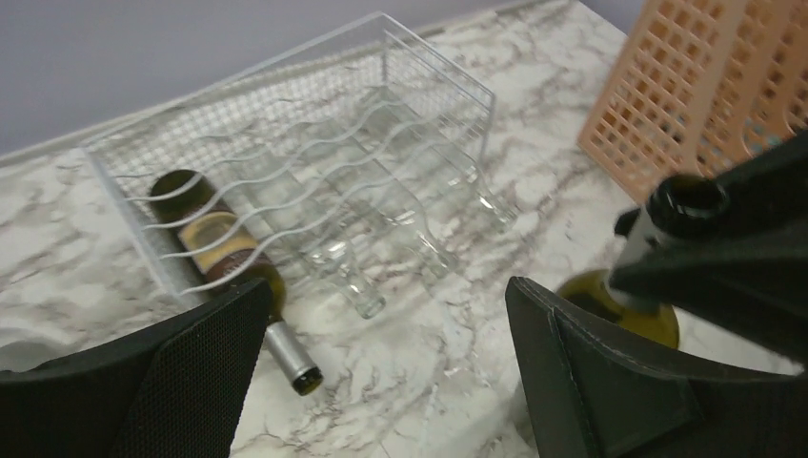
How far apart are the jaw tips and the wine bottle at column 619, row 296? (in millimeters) 118
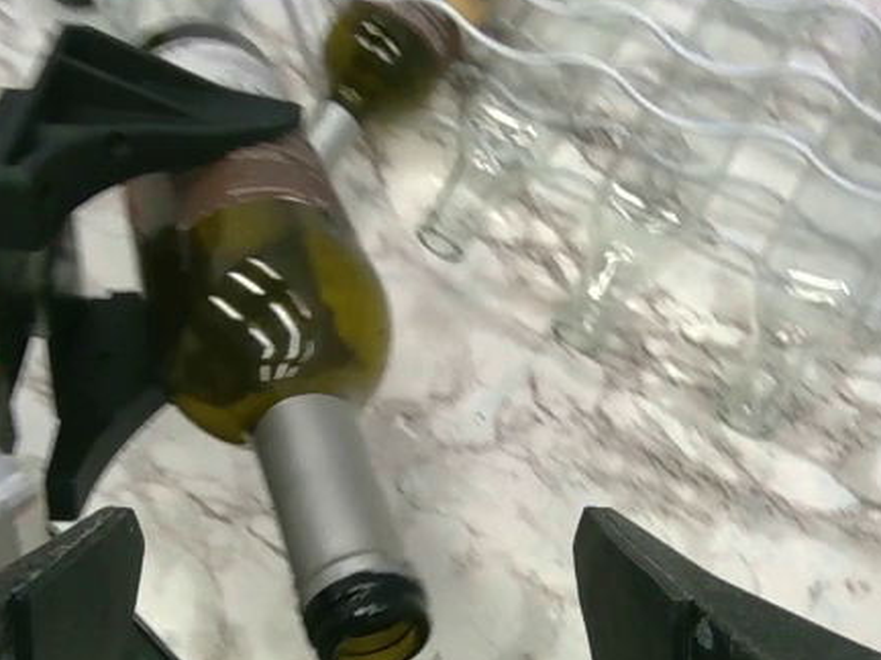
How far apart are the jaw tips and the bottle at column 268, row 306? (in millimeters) 113
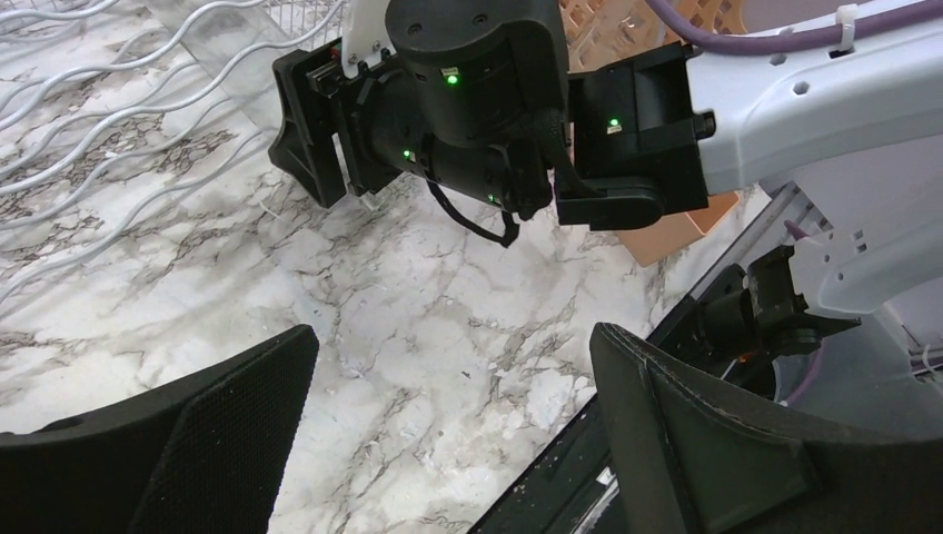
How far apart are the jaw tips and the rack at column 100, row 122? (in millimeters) 387
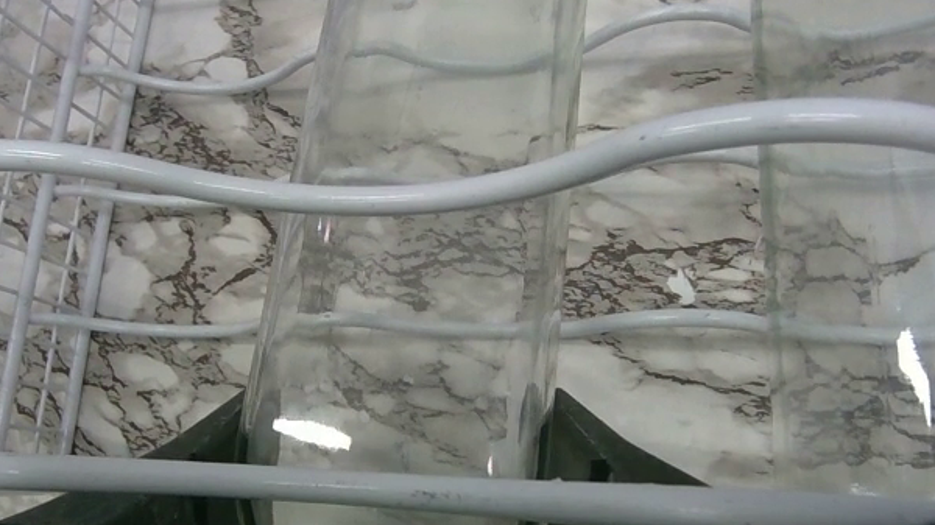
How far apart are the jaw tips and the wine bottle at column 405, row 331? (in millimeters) 41
